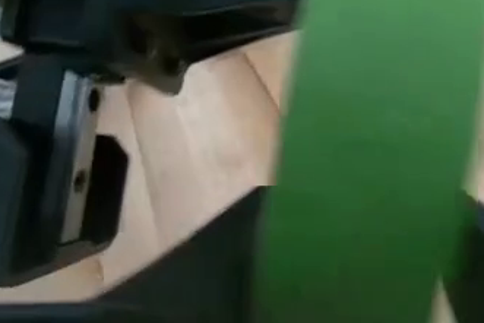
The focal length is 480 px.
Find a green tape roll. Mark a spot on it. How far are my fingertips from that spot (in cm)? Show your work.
Where the fingertips would meet: pixel (357, 205), depth ~ 10.9 cm
Green tape roll: pixel (364, 217), depth ~ 6.9 cm
Ahead = object depth - fingertip depth = 6.9 - 10.9 = -4.0 cm
Right of the fingertips ~ -0.3 cm
Down from the fingertips ~ -0.5 cm
Distance = sqrt(ahead**2 + right**2 + down**2) = sqrt((-4.0)**2 + (-0.3)**2 + (-0.5)**2) = 4.0 cm
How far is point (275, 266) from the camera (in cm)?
7.0
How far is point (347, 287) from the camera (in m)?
0.07
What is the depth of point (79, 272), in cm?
36.2
